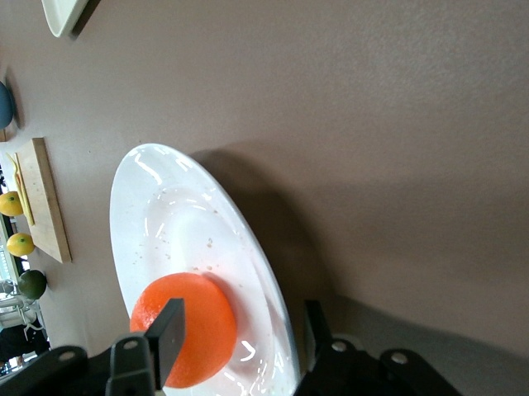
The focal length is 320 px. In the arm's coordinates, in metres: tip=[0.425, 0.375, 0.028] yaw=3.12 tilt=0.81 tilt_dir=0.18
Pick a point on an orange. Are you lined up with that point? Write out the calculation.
Orange: at (208, 346)
Spot straight below the gripper: (290, 289)
Error right in the image ~ -0.034 m
Error up in the image ~ -0.039 m
Image right, in the arm's axes = (cos(yaw), sin(yaw)) = (cos(3.12), sin(3.12)) = (-1.000, 0.022)
Image up, in the arm's axes = (-sin(yaw), cos(yaw)) = (-0.022, -1.000)
Move = error right * image right + error up * image up = -0.034 * (-1.000, 0.022) + (-0.039) * (-0.022, -1.000) = (0.035, 0.038) m
New position = tip + move = (0.425, 0.375) + (0.035, 0.038) = (0.460, 0.413) m
Distance to move = sqrt(0.035**2 + 0.038**2) = 0.052 m
Lined up (within 0.02 m)? 0.052 >= 0.02, so no
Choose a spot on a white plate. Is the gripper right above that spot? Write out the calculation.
White plate: at (175, 222)
Spot straight below the gripper: (290, 289)
Error right in the image ~ -0.112 m
Error up in the image ~ 0.017 m
Image right, in the arm's axes = (cos(yaw), sin(yaw)) = (cos(3.12), sin(3.12)) = (-1.000, 0.022)
Image up, in the arm's axes = (-sin(yaw), cos(yaw)) = (-0.022, -1.000)
Move = error right * image right + error up * image up = -0.112 * (-1.000, 0.022) + 0.017 * (-0.022, -1.000) = (0.112, -0.019) m
New position = tip + move = (0.425, 0.375) + (0.112, -0.019) = (0.537, 0.356) m
Distance to move = sqrt(0.112**2 + (-0.019)**2) = 0.114 m
Lined up (within 0.02 m)? 0.114 >= 0.02, so no
